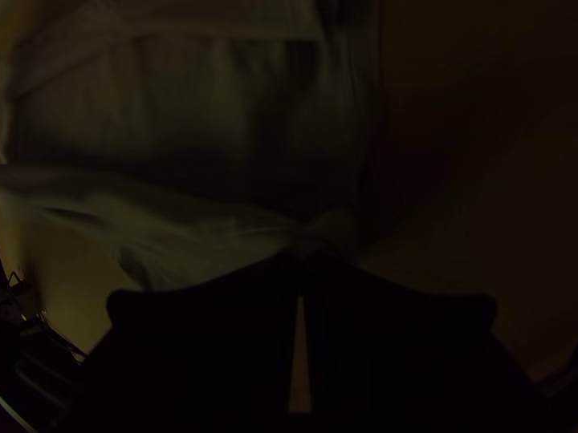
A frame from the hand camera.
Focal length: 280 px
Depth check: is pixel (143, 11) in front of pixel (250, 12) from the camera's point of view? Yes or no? No
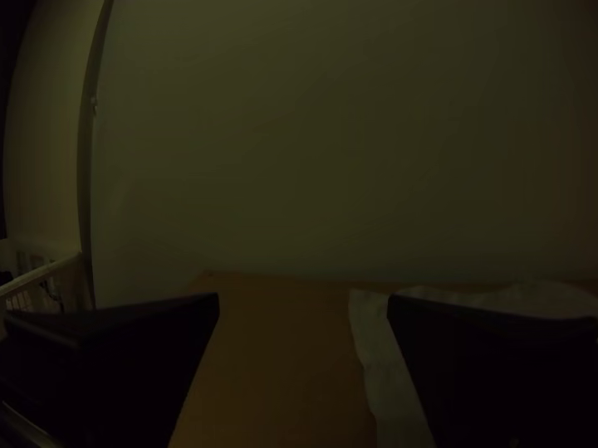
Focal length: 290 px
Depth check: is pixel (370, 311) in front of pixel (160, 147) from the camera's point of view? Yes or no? Yes
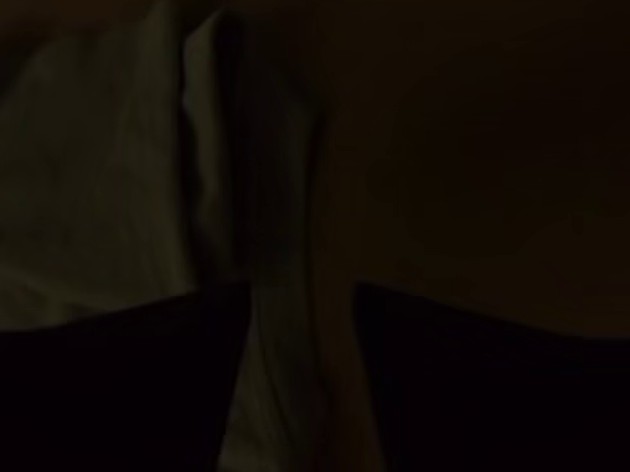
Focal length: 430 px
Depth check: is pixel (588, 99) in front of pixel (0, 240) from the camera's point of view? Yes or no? No
